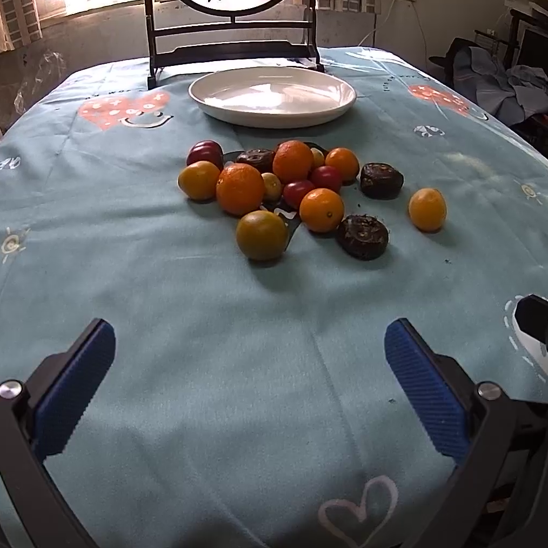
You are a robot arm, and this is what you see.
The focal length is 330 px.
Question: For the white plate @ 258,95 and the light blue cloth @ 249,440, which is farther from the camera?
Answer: The white plate

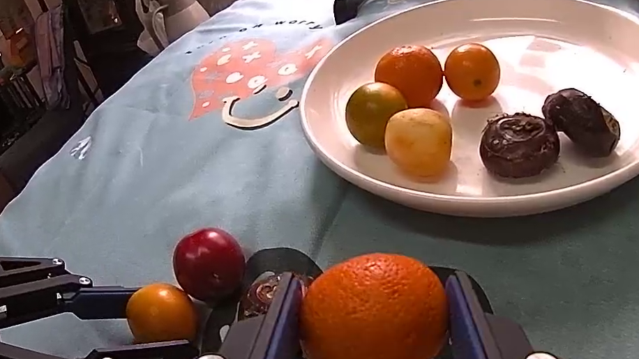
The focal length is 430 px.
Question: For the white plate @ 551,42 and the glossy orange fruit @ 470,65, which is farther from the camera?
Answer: The white plate

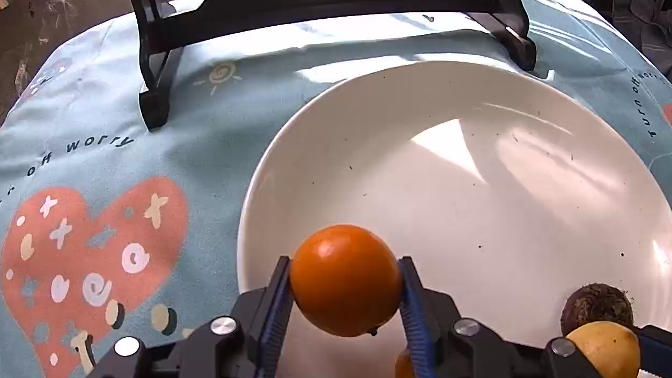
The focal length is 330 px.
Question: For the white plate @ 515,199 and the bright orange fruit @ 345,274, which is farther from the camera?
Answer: The white plate

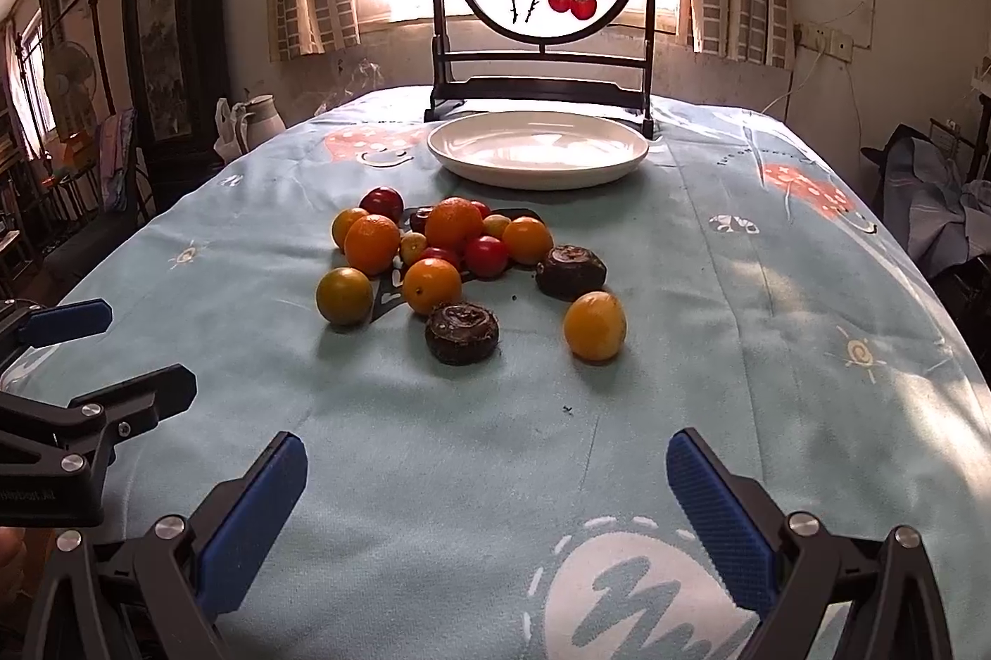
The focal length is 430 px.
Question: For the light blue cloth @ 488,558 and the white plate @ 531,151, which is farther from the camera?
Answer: The white plate

